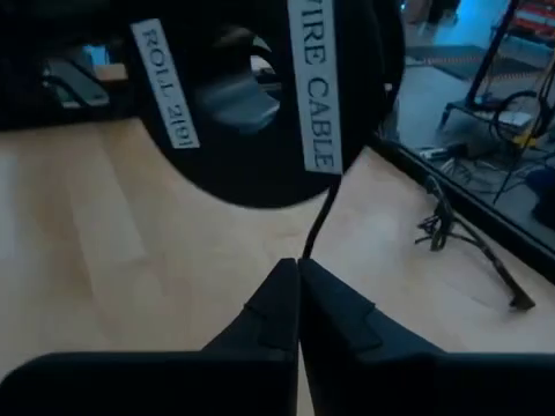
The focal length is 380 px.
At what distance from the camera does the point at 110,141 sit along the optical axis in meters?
0.393

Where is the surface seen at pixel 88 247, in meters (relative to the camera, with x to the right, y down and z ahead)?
(-0.142, 0.030, 0.277)

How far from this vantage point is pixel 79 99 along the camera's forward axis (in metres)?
0.403

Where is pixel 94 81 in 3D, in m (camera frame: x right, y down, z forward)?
(-0.212, -0.146, 0.424)

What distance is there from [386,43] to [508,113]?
104.00 inches

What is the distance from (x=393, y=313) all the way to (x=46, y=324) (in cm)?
23.1

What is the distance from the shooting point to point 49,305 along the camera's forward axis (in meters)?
0.234

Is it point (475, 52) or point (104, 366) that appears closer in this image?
point (104, 366)

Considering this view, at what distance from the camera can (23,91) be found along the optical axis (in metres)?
0.371

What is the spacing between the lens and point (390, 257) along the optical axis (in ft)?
1.055

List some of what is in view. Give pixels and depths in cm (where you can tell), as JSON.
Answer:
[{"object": "cord", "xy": [318, 225]}, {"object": "spool", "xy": [234, 127], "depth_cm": 9.5}]

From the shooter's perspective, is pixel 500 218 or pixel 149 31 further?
pixel 500 218

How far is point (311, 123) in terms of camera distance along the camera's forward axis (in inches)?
3.36

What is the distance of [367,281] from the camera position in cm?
29.6

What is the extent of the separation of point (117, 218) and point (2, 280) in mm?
90

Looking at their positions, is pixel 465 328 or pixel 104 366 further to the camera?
pixel 465 328

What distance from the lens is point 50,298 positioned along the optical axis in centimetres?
23.8
